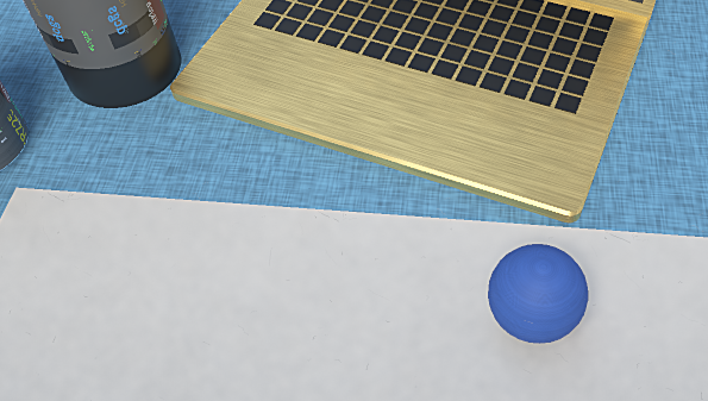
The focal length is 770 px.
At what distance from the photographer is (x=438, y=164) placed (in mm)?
522

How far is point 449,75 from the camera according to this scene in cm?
57.1

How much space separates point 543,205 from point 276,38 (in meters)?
0.253

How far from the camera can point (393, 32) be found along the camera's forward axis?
0.604 meters

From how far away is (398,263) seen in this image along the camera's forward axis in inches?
19.23

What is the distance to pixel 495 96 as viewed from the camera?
556 mm

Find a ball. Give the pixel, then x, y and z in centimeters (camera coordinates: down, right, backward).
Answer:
[538,293], at (5.0, 9.9, -40.7)

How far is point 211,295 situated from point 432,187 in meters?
0.163

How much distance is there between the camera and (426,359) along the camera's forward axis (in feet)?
1.467

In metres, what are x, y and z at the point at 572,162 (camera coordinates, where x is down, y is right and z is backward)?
(-0.026, 0.148, -0.514)

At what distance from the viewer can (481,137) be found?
534mm

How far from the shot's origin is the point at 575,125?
1.751ft

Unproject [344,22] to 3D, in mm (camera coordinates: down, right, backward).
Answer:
(-142, -7, -616)

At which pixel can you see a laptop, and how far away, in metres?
[444,50], 0.588 metres

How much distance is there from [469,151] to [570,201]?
0.078m
